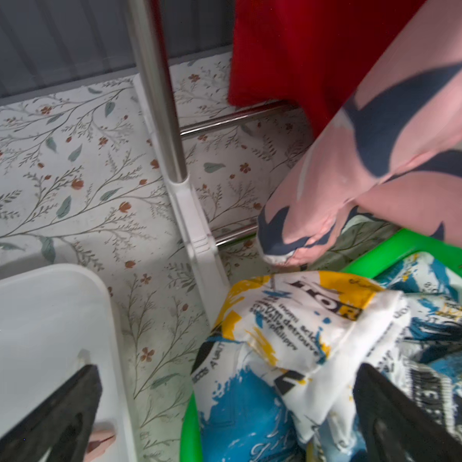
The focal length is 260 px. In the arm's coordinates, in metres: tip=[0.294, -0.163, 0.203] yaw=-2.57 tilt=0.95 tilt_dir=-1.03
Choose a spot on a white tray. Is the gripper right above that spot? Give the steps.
White tray: at (6, 340)
Where the gripper would land: (222, 376)
Gap right in the picture ≈ -0.215 m
Gap up in the picture ≈ 0.030 m
Picture right, in the arm's axes = (cos(yaw), sin(yaw)) = (cos(-2.57), sin(-2.57)) = (-0.841, -0.541)
Picture up, in the arm's axes = (-sin(yaw), cos(yaw)) = (0.541, -0.841)
Move = gap right × picture right + gap up × picture up = -0.215 × (-0.841, -0.541) + 0.030 × (0.541, -0.841) = (0.197, 0.091) m
Goal = tip + move = (0.294, -0.163) + (0.197, 0.091) = (0.491, -0.072) m
Length of the move = √(0.197² + 0.091²) = 0.217 m
Lined up (within 0.02 m)? 0.217 ≥ 0.02, so no
